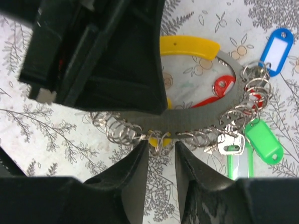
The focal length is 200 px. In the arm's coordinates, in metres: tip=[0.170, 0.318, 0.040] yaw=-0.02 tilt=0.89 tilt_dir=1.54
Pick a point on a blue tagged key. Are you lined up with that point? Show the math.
Blue tagged key: at (276, 46)
Where the gripper would land if lowered vertically: (161, 143)
Gap right in the image ≈ 0.110 m
Gap up in the image ≈ 0.090 m
Image right, in the arm's axes = (cos(yaw), sin(yaw)) = (cos(-0.02), sin(-0.02)) = (1.000, -0.020)
Image up, in the arm's axes = (-sin(yaw), cos(yaw)) = (0.020, 1.000)
Move = gap right · image right + gap up · image up = 0.110 · (1.000, -0.020) + 0.090 · (0.020, 1.000) = (0.112, 0.088) m
Target = tip + move = (0.170, 0.318) + (0.112, 0.088) = (0.282, 0.406) m
Length of the move = √(0.112² + 0.088²) = 0.142 m
Lined up (within 0.02 m)? 0.142 ≥ 0.02, so no
